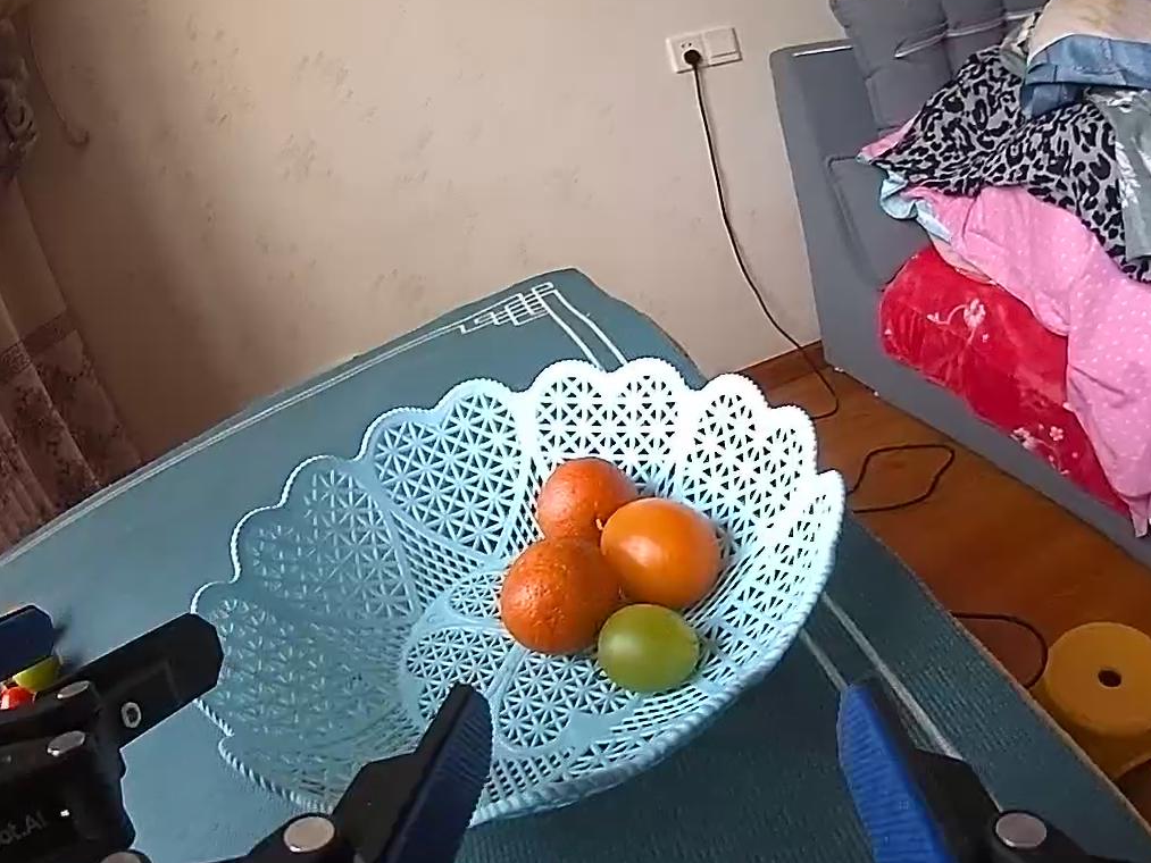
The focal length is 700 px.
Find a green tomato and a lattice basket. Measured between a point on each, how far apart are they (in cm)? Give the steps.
Green tomato: at (650, 648), depth ≈ 19.7 cm
Lattice basket: at (332, 538), depth ≈ 25.8 cm
Difference in the image plane ≈ 13.3 cm
Depth difference = 25.8 − 19.7 = 6.1 cm
Total distance = √(difference in the image plane² + depth difference²) = √(13.3² + 6.1²) = 14.6 cm
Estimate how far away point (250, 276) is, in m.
1.232
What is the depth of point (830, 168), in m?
1.450
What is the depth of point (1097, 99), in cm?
83.9
